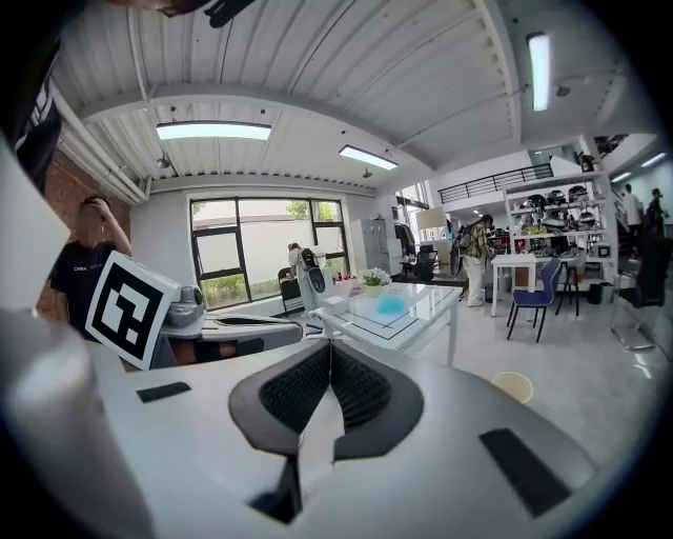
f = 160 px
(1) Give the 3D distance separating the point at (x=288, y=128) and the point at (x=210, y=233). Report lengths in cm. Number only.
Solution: 236.3
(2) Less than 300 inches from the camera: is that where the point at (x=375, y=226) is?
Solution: Yes.
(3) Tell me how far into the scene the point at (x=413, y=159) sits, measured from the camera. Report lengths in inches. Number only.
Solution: 100.3
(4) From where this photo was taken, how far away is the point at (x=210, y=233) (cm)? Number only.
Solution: 265.8
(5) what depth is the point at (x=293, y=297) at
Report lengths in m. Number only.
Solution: 3.230
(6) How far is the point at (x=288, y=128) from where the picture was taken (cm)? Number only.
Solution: 175.7
